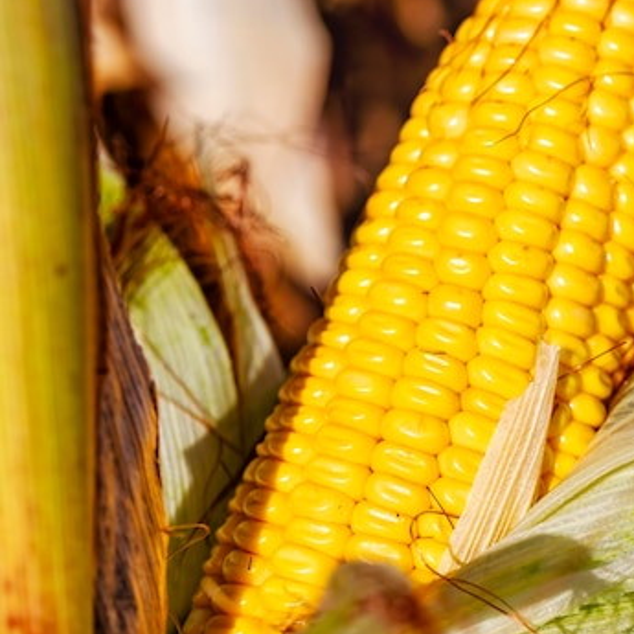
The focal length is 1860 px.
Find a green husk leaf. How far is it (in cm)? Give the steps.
Position in the image: (186, 401)
Opposite edges: (157, 228), (182, 618)
Size in pixels = √((182 - 157)² + (618 - 228)²) = 391 px
True size ≈ 6.8 cm
Depth = focal length × true size / size in pixels = 1860 × 6.8 / 391 = 32.3 cm
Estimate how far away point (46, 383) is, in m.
0.224
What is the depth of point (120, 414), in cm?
24.0
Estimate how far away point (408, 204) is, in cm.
29.7
